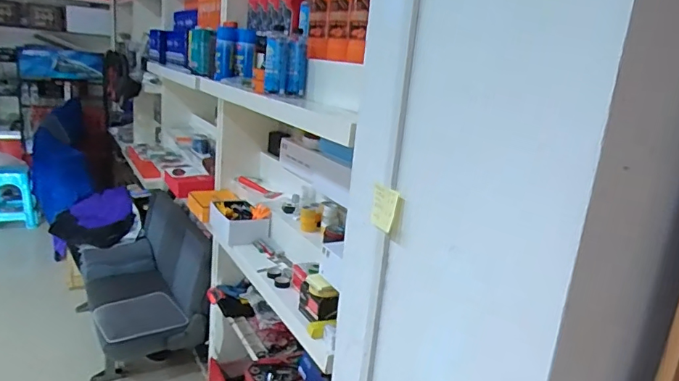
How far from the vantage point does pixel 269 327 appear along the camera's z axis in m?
2.17

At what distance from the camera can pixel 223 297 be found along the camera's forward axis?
229.3 cm

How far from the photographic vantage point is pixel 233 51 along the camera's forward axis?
184.3cm

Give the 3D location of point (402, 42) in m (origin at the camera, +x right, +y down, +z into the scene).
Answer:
(0.103, -0.241, 0.797)

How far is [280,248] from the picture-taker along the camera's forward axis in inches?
67.91

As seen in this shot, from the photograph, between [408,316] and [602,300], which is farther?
[408,316]

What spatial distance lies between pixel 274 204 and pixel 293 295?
18.76 inches

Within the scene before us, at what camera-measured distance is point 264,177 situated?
2.24m

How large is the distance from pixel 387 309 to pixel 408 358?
92 mm

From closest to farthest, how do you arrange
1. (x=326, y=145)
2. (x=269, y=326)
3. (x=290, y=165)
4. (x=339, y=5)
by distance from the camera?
(x=339, y=5), (x=326, y=145), (x=290, y=165), (x=269, y=326)

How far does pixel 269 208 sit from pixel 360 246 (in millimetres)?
926

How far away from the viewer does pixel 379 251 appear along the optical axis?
34.81 inches

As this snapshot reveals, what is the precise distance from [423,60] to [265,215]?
114.7 centimetres

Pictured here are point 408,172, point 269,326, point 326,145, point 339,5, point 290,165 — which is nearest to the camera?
point 408,172

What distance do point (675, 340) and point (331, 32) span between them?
1.12 m

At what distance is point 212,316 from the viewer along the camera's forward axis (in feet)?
7.76

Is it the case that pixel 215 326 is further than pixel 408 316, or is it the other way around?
pixel 215 326

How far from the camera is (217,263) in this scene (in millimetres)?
2365

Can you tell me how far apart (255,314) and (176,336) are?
479 mm

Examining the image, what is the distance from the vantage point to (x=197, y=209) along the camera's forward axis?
6.847ft

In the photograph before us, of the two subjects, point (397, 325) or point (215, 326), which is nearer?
point (397, 325)

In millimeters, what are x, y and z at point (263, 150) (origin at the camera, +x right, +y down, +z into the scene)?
(-345, -183, 2233)

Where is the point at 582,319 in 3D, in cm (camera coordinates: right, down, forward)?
(30.7, 16.4, 62.1)
